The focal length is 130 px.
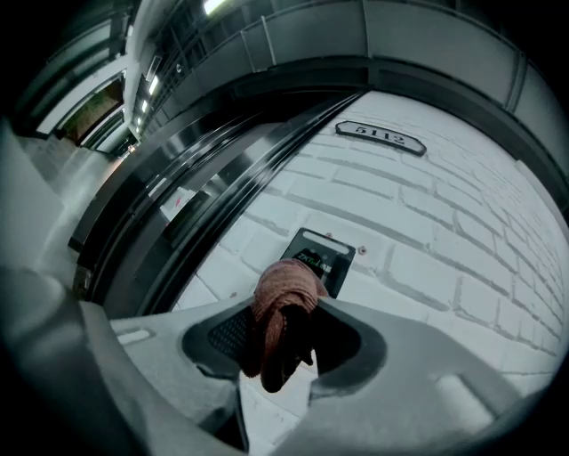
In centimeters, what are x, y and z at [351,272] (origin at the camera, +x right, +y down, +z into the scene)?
(7.9, 5.4, 14.9)

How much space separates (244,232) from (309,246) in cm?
11.2

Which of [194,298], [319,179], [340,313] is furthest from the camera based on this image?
[319,179]

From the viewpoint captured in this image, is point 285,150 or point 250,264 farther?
point 285,150

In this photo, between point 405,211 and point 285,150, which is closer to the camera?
point 405,211

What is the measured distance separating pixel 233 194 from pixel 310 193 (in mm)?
133

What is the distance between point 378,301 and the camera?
125 mm

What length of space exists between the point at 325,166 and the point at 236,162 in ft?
0.61

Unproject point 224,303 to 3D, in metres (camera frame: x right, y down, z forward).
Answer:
(-0.044, 0.053, 0.083)

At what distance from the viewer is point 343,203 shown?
203 mm

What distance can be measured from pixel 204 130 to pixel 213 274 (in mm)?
2234

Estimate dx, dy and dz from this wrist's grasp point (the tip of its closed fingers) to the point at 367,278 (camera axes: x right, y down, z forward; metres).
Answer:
(0.104, 0.007, 0.034)

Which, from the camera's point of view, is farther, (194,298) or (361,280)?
(194,298)

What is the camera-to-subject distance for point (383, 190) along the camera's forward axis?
20.1cm

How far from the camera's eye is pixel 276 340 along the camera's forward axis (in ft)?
0.25

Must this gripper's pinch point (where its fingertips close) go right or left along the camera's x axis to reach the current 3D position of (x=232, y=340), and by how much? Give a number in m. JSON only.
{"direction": "left", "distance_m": 0.026}

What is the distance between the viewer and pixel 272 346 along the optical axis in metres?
0.08

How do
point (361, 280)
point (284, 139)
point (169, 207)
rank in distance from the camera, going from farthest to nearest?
point (169, 207)
point (284, 139)
point (361, 280)

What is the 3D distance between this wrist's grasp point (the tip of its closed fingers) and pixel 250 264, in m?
0.09

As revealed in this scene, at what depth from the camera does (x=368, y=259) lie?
0.499 feet

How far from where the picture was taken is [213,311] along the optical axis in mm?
69

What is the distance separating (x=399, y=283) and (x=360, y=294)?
5.3 centimetres

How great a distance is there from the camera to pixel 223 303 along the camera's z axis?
0.08 metres

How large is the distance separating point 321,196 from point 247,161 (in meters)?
0.16

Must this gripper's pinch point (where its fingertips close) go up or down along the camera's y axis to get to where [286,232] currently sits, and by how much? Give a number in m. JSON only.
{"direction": "up", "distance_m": 0.046}

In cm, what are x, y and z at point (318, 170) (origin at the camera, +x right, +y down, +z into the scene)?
(6.5, -11.5, 25.5)

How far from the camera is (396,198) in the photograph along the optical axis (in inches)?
7.39
